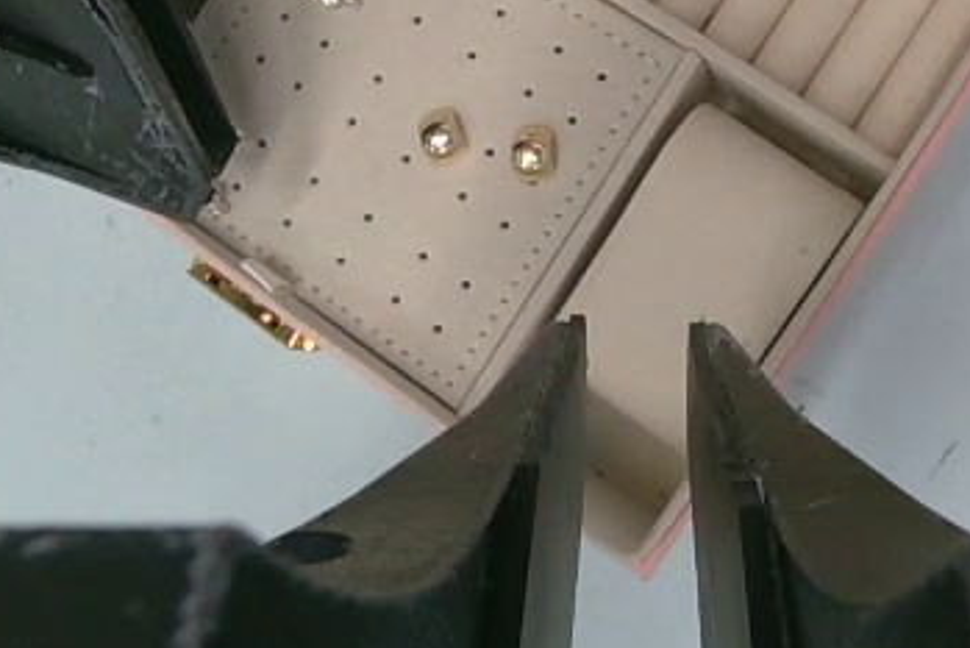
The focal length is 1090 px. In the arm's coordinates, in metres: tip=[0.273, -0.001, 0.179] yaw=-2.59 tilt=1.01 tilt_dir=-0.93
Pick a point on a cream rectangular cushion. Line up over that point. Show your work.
Cream rectangular cushion: pixel (701, 248)
Where the gripper would land: (726, 345)
Gap right in the picture ≈ 0.001 m
Gap up in the picture ≈ 0.021 m
Picture right, in the arm's axes = (cos(yaw), sin(yaw)) = (cos(-2.59), sin(-2.59)) = (-0.852, -0.524)
Picture up, in the arm's axes = (-sin(yaw), cos(yaw)) = (0.524, -0.852)
Move = gap right · picture right + gap up · picture up = 0.001 · (-0.852, -0.524) + 0.021 · (0.524, -0.852) = (0.010, -0.018) m
Target = tip + move = (0.273, -0.001) + (0.010, -0.018) = (0.283, -0.019) m
Length of the move = √(0.010² + (-0.018)²) = 0.021 m
Lined up already (within 0.02 m)? 0.021 ≥ 0.02, so no
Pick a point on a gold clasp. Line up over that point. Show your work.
Gold clasp: pixel (248, 304)
Where the gripper would land: (726, 345)
Gap right in the picture ≈ -0.106 m
Gap up in the picture ≈ 0.010 m
Picture right, in the arm's axes = (cos(yaw), sin(yaw)) = (cos(-2.59), sin(-2.59)) = (-0.852, -0.524)
Picture up, in the arm's axes = (-sin(yaw), cos(yaw)) = (0.524, -0.852)
Move = gap right · picture right + gap up · picture up = -0.106 · (-0.852, -0.524) + 0.010 · (0.524, -0.852) = (0.096, 0.047) m
Target = tip + move = (0.273, -0.001) + (0.096, 0.047) = (0.369, 0.046) m
Length of the move = √(0.096² + 0.047²) = 0.107 m
Lined up already (within 0.02 m)? 0.107 ≥ 0.02, so no
